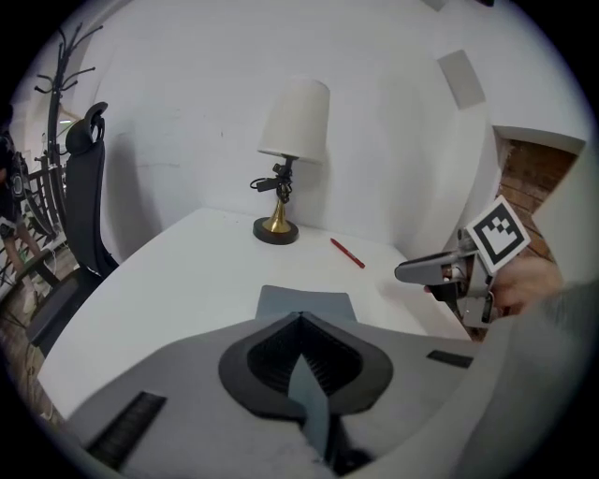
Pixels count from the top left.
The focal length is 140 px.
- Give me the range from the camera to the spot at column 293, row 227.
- Its depth is about 42.3 centimetres.
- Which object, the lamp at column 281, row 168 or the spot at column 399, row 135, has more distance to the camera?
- Looks like the spot at column 399, row 135.
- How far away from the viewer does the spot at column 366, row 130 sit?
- Around 36.8 centimetres.
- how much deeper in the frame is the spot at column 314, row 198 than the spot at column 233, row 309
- Depth difference is 29.0 centimetres.
